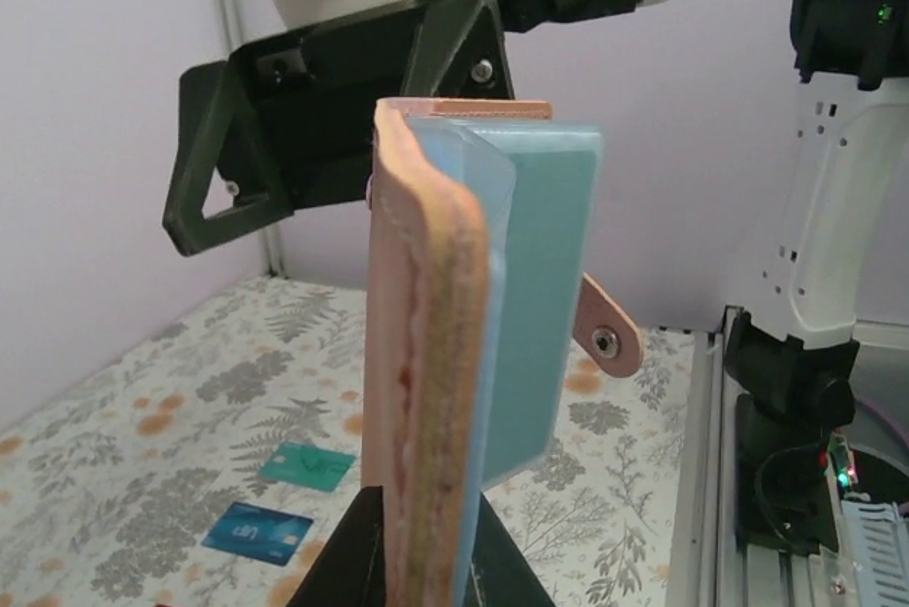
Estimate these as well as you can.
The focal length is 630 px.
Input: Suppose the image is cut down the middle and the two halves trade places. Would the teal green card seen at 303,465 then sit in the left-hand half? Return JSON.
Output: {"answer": "no"}
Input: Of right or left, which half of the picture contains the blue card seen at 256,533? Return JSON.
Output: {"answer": "left"}
